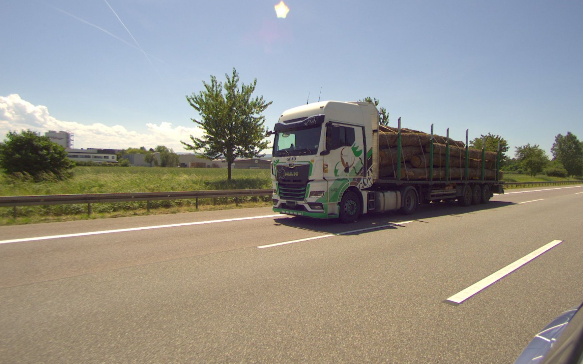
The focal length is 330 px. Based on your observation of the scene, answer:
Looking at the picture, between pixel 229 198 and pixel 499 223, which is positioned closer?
pixel 499 223

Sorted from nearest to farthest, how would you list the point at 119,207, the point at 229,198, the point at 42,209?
the point at 42,209 → the point at 119,207 → the point at 229,198

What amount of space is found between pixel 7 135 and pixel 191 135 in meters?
8.29

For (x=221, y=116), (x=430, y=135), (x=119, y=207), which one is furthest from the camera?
(x=221, y=116)

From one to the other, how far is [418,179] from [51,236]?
1206 centimetres

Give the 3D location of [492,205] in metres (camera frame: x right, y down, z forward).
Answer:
(9.79, 1.10, 16.23)

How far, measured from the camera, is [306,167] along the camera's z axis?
399 inches

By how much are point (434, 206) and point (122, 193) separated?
1424 cm

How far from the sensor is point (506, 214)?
41.2ft

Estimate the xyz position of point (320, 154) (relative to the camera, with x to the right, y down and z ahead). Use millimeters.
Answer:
(880, -787, 9787)

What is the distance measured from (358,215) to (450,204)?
8.46 metres

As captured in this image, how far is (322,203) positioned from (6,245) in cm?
750

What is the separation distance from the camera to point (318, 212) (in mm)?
9872

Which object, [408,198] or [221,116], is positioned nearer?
[408,198]

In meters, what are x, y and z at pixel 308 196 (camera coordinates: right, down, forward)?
(0.53, 0.43, 10.22)

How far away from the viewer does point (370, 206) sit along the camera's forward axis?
1090 cm

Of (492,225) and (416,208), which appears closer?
(492,225)

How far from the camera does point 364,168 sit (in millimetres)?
10641

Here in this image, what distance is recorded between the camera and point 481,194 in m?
17.6

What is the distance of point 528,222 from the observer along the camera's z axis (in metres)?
10.8

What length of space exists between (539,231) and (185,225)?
378 inches

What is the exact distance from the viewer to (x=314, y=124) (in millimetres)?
9997

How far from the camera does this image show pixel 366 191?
11.0 m
